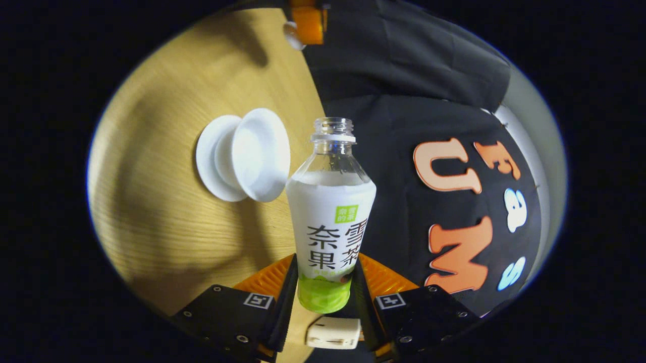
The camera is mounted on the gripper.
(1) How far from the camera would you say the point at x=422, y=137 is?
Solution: approximately 25.1 in
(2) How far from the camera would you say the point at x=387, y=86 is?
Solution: approximately 27.0 in
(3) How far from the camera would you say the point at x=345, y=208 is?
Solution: approximately 3.4 in
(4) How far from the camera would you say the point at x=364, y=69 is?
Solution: approximately 22.5 in
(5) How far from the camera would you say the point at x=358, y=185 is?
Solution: approximately 3.4 in
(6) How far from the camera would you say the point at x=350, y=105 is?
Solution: approximately 32.9 in
